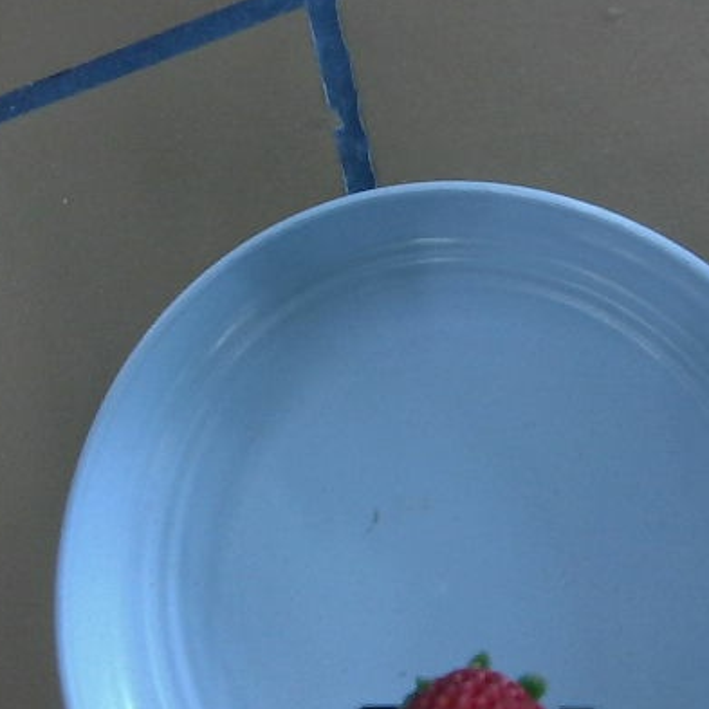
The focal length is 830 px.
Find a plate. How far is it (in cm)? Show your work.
Position in the image: (451, 421)
Edge pixels: (487, 184), (487, 648)
Apparent size = 648 − 184 = 464 px
Actual size ≈ 11.6 cm
Depth = focal length × actual size ÷ apparent size = 830 × 11.6 ÷ 464 = 20.8 cm
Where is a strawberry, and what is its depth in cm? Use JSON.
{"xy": [471, 704], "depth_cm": 14.0}
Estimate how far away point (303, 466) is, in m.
0.229
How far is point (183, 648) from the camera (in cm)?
22.8
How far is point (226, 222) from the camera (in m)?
0.253
